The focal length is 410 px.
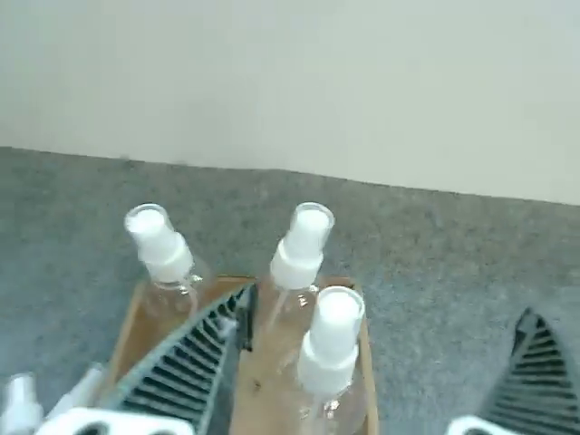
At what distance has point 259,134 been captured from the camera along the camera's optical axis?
15.48 inches

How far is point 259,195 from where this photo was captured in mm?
398

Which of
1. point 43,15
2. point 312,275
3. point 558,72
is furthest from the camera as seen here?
point 43,15

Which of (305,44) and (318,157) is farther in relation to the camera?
(318,157)

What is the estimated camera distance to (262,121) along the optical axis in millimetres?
384

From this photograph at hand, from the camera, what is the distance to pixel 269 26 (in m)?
0.322

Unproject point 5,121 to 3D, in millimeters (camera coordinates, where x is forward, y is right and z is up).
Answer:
(429, -310, 101)

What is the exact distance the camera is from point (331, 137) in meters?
0.383

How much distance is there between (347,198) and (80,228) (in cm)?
24.6

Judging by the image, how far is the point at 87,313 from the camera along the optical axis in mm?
311

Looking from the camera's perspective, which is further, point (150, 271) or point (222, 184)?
point (222, 184)

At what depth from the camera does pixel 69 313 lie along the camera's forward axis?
0.311m

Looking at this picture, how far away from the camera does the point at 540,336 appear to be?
0.098 metres

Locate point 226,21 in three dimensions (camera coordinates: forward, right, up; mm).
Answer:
(324, -59, 156)

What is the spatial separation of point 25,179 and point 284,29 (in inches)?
11.85

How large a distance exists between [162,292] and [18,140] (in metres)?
0.346

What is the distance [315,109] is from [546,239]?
23.4 cm

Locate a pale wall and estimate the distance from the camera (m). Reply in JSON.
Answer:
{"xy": [290, 82], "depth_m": 0.351}
